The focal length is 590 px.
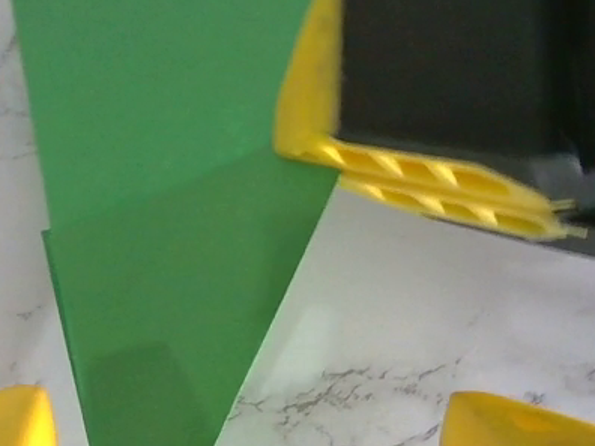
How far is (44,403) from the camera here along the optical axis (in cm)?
8.7

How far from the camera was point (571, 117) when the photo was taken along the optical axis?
8.4 centimetres

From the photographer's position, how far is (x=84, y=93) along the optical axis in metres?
0.157

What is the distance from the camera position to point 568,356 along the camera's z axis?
20.3 centimetres

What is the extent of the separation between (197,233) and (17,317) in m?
0.062

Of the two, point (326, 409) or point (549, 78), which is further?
point (326, 409)

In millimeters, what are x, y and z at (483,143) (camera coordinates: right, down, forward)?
(26, -11, 85)

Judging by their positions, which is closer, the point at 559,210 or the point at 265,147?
the point at 559,210

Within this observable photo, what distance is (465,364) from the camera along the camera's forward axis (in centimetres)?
19.1

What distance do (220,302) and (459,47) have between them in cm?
7.0

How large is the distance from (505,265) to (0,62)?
0.182 metres

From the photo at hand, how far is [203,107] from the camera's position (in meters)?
0.147

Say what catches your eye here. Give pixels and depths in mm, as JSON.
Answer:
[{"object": "narrow bright-green paper plane", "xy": [167, 182], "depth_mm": 143}]

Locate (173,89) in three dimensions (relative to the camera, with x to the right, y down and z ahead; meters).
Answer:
(-0.032, -0.035, 0.151)

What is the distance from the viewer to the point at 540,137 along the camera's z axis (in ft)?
0.265

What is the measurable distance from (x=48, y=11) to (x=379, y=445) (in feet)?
0.524

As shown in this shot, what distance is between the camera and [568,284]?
0.702ft

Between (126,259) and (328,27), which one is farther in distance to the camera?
(126,259)
